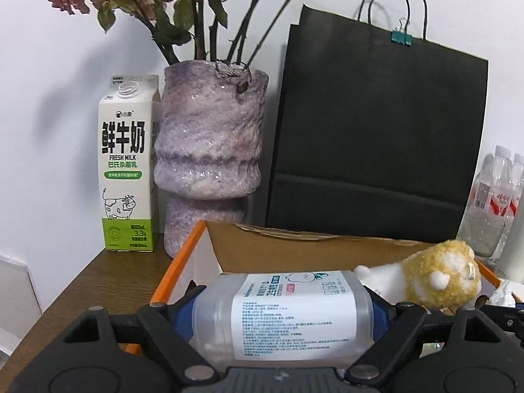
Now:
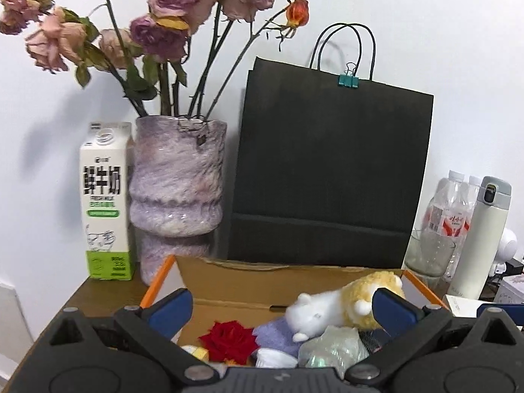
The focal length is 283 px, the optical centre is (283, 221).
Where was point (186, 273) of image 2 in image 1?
[218, 241]
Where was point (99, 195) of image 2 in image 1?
[119, 154]
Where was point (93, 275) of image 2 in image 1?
[109, 246]
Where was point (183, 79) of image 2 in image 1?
[222, 19]
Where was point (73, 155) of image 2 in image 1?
[92, 114]
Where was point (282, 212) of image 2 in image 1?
[331, 174]
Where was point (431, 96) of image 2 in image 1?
[486, 62]
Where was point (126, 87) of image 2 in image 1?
[155, 31]
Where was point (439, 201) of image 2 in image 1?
[486, 177]
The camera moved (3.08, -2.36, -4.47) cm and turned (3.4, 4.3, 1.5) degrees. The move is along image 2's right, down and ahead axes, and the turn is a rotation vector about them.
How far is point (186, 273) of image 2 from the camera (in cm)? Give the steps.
Same point in image 1: (218, 241)
Lens distortion: too large to triangulate
Estimated depth: about 34.9 cm
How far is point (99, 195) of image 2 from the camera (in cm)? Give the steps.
Same point in image 1: (119, 154)
Lens distortion: too large to triangulate
Estimated depth: about 33.2 cm
